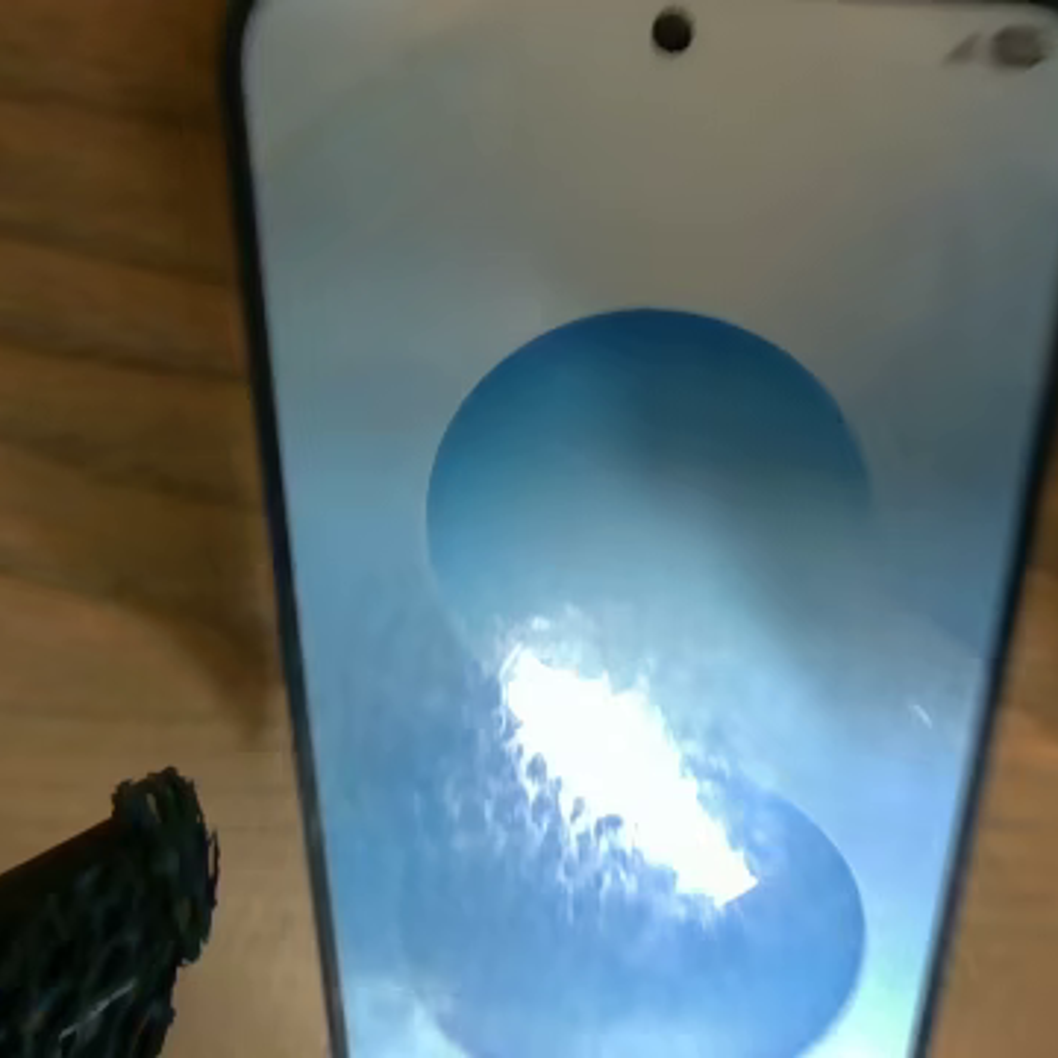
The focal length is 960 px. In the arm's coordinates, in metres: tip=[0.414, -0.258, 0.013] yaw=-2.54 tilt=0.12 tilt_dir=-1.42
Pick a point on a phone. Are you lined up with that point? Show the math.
Phone: pixel (650, 442)
Where the gripper would land: (642, 802)
Offset right in the image ≈ 0.000 m
Offset up in the image ≈ 0.041 m
Image right, in the arm's axes = (cos(yaw), sin(yaw)) = (cos(-2.54), sin(-2.54)) = (-0.824, -0.566)
Image up, in the arm's axes = (-sin(yaw), cos(yaw)) = (0.566, -0.824)
Move = offset right × image right + offset up × image up = 0.000 × (-0.824, -0.566) + 0.041 × (0.566, -0.824) = (0.023, -0.034) m
Goal = tip + move = (0.414, -0.258) + (0.023, -0.034) = (0.437, -0.292) m
Distance to move = √(0.023² + (-0.034)²) = 0.041 m
Lined up (within 0.02 m)? 0.041 ≥ 0.02, so no
